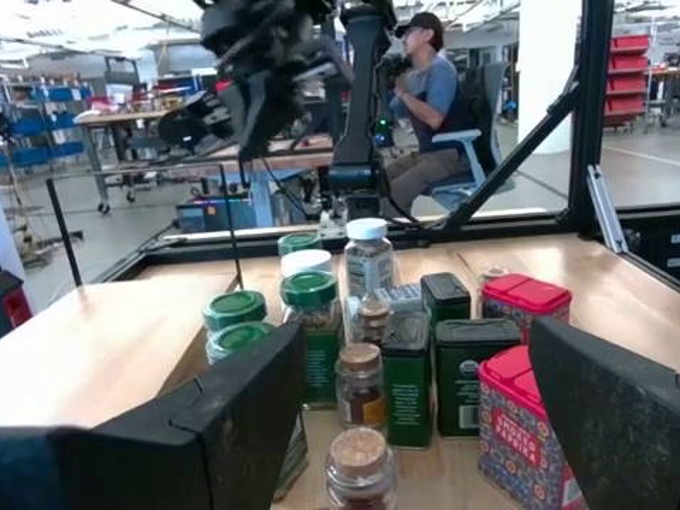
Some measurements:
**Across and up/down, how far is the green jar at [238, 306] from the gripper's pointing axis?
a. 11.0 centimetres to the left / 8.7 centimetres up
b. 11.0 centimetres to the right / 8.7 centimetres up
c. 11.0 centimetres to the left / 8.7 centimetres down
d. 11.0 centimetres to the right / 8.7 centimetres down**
c.

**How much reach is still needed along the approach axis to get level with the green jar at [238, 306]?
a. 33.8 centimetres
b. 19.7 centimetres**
b.

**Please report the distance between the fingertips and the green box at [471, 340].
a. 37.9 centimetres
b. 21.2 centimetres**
b.

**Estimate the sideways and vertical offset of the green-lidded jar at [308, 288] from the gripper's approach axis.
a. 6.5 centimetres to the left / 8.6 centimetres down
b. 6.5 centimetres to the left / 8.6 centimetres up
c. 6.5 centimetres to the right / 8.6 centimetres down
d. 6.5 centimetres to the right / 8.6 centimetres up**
a.

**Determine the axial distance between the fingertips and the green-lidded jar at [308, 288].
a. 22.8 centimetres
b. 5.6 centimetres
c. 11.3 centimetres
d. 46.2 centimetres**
a.

